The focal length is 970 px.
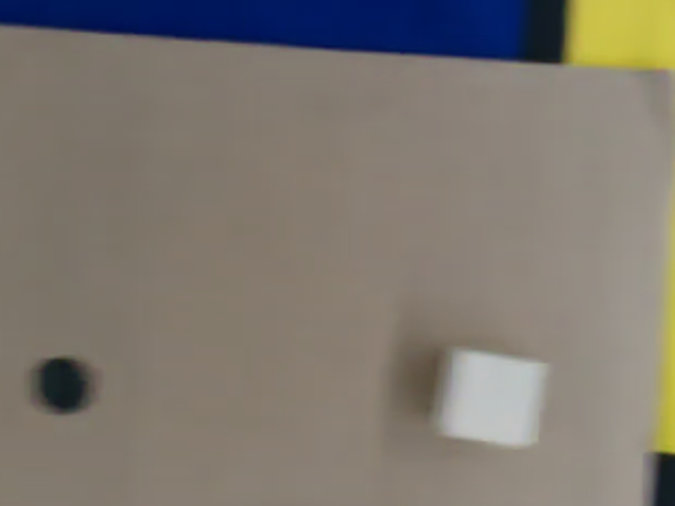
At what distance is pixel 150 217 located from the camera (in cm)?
37.4

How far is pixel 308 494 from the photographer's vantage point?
0.376 m

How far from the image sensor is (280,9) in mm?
378

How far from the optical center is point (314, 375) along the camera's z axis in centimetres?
37.6

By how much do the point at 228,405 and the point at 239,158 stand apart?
3.74 inches

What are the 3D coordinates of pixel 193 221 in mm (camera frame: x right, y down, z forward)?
(-55, -12, 375)

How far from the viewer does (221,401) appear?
0.375 m

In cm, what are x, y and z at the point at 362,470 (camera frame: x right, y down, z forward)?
(1.0, 8.5, 37.7)

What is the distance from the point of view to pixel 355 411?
1.237 ft

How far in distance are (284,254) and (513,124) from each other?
0.335 feet

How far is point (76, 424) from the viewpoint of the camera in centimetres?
37.2

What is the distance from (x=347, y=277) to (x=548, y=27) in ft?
0.409

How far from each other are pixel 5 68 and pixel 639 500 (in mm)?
296

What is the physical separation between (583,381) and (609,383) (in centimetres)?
1.0

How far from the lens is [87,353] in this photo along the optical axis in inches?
14.67

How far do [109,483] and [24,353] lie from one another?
0.059 meters

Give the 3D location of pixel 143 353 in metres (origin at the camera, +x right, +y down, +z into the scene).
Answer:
(-0.074, 0.039, 0.374)

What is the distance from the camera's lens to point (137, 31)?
37.6cm
